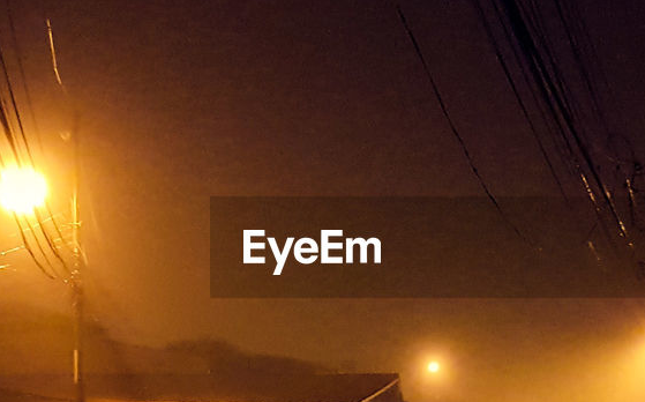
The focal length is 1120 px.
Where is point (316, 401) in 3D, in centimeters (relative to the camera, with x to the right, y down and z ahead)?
(-18, 647, 3617)

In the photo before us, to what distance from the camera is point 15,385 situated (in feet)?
145

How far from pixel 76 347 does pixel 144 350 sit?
1219 inches

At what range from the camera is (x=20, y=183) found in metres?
23.2

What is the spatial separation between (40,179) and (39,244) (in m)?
1.74

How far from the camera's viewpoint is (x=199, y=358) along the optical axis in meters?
60.1

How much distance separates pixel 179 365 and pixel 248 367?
5.90m

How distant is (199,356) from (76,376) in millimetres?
34188

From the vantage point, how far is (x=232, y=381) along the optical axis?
42.9 m

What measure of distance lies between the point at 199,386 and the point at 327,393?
485 cm

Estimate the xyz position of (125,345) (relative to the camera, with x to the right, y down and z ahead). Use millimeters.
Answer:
(-9614, 7139, 56019)

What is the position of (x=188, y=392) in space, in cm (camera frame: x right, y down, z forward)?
(-441, 636, 3766)

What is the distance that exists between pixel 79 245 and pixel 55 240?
54 centimetres

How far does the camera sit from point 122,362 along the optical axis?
52.7 m

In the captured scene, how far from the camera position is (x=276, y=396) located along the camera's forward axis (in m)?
37.4

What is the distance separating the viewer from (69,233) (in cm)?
2768

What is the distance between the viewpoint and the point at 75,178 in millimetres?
27845

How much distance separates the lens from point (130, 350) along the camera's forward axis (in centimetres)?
5633
